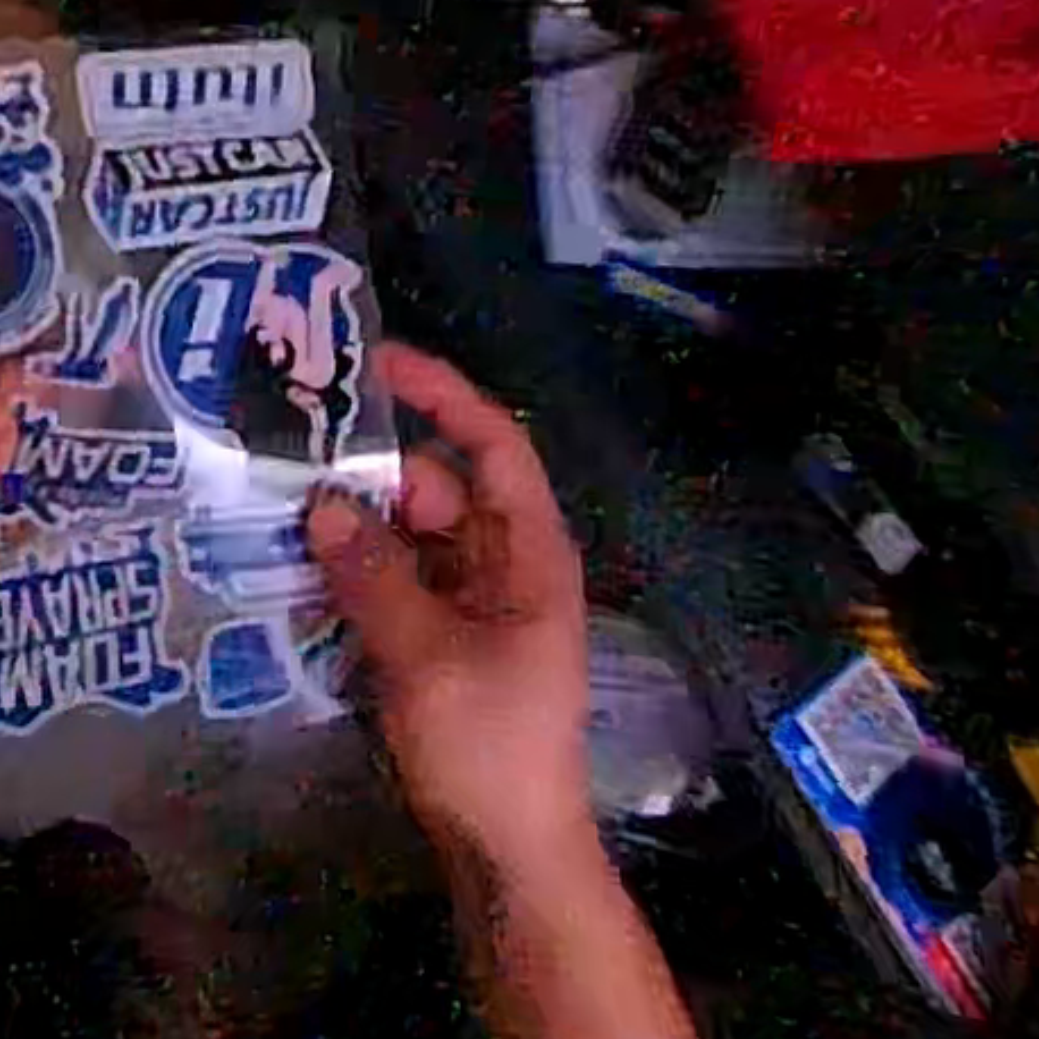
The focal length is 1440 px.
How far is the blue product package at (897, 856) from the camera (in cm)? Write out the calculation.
Edges: (797, 703), (991, 1012)
True size: about 19.7 cm
Size in pixels = sqrt((991 - 797)^2 + (1012 - 703)^2) = 365 px
Depth = focal length * true size / size in pixels = 1440 * 19.7 / 365 = 77.7 cm
